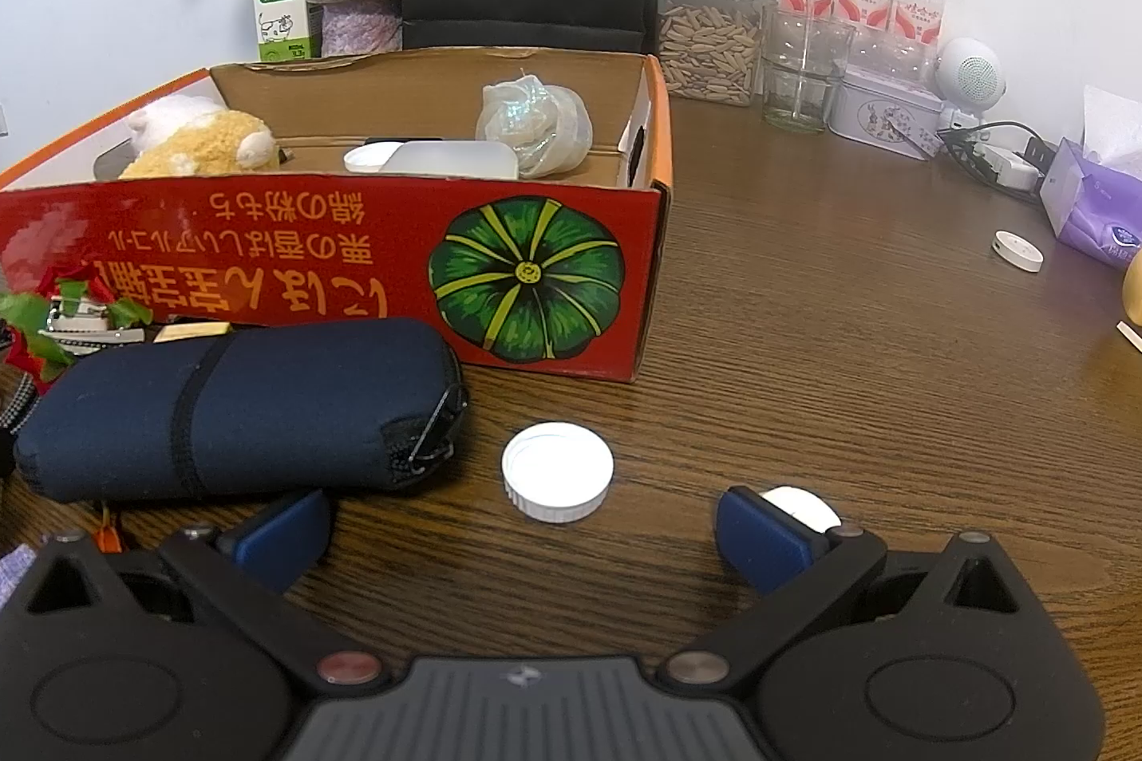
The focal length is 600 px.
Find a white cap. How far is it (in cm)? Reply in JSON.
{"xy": [558, 470], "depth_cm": 16.0}
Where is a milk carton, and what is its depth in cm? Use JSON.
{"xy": [283, 27], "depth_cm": 61.0}
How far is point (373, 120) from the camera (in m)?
0.381
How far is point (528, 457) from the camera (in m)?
0.163
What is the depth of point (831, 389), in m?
0.200
